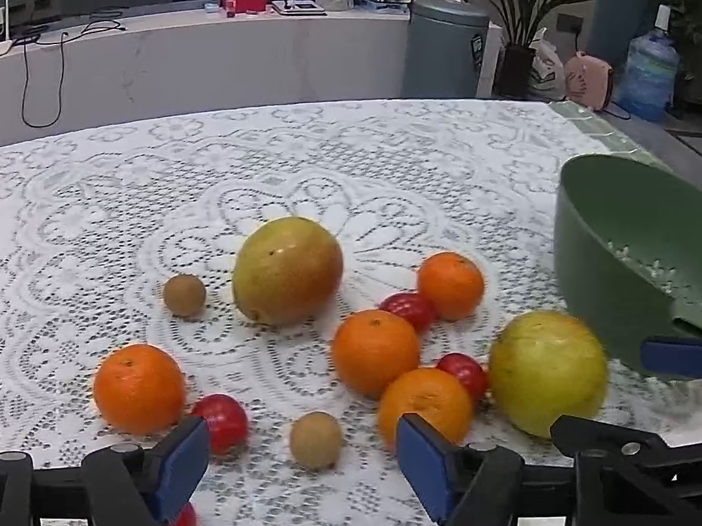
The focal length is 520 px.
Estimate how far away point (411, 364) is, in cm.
25.8
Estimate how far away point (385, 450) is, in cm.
25.3
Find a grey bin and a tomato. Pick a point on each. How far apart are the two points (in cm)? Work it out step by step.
Grey bin: pixel (445, 40), depth ≈ 138.8 cm
Tomato: pixel (228, 425), depth ≈ 23.6 cm
Difference across the image ≈ 98.8 cm
Depth difference = 138.8 - 23.6 = 115.2 cm
Straight-line distance = √(difference across the image² + depth difference²) = √(98.8² + 115.2²) = 151.8 cm
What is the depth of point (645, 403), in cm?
27.2
